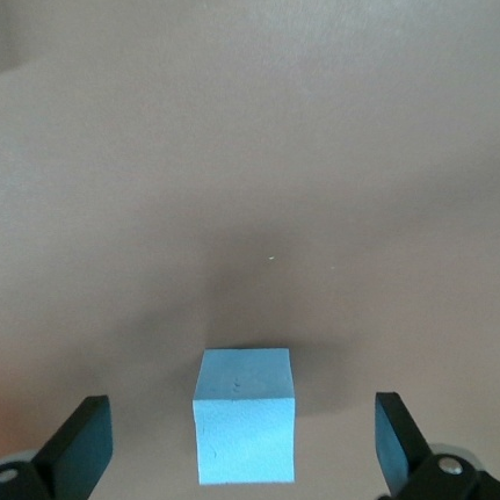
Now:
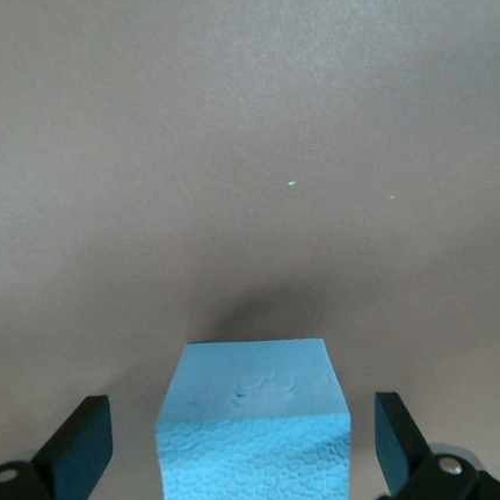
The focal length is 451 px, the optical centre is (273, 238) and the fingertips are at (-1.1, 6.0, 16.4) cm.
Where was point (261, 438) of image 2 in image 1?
[249, 414]
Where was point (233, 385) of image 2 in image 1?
[233, 379]
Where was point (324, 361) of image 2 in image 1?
[286, 364]
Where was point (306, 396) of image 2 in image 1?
[274, 387]
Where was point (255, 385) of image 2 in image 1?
[246, 379]
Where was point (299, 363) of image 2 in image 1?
[272, 365]
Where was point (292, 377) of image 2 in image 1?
[267, 375]
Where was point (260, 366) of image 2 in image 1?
[249, 366]
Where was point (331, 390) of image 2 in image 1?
[288, 384]
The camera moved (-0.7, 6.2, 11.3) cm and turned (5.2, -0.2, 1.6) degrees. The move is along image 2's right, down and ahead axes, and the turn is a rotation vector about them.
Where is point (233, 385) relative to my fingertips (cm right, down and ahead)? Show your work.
Match in image 1: (233, 379)
Lens distortion: small
With the camera's turn undone = (233, 379) rotated by (-5.2, 0.2, -1.6) degrees = (238, 426)
Disparity in y = 426 - 385 = 41 px
Pixels from centre = 426 - 238 = 188 px
Depth = (focal length * move down - pixels from centre * move ahead) / disparity = (451 * 6.2 - 188 * 11.3) / 41 = (2796.2 - 2124.4) / 41 = 671.8 / 41 = 16.4 cm
Right of the camera = (x - centre x) * depth / focal length = (233 - 273) * 16.4 / 451 = -1.5 cm
Down from the camera = (y - centre y) * depth / focal length = (385 - 238) * 16.4 / 451 = 5.3 cm
Offset = (right, down, depth) - fingertips = (-1.5, 5.3, 16.4) - (-1.1, 6.0, 16.4) = (-0.4, -0.7, 0.0) cm
Between the fingers? yes
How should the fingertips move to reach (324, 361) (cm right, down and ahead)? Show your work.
Match in image 1: (286, 364)
Lens distortion: small
With the camera's turn undone = (286, 364) rotated by (-5.2, 0.2, -1.6) degrees = (292, 409)
Disparity in y = 409 - 361 = 48 px
Pixels from centre = 409 - 238 = 171 px
Depth = (focal length * move down - pixels from centre * move ahead) / disparity = (451 * 6.2 - 171 * 11.3) / 48 = (2796.2 - 1932.3) / 48 = 863.9 / 48 = 18.0 cm
Right of the camera = (x - centre x) * depth / focal length = (324 - 273) * 18.0 / 451 = 2.0 cm
Down from the camera = (y - centre y) * depth / focal length = (361 - 238) * 18.0 / 451 = 4.9 cm
Offset = (right, down, depth) - fingertips = (2.0, 4.9, 18.0) - (-1.1, 6.0, 16.4) = (3.1, -1.1, 1.6) cm
Between the fingers? no
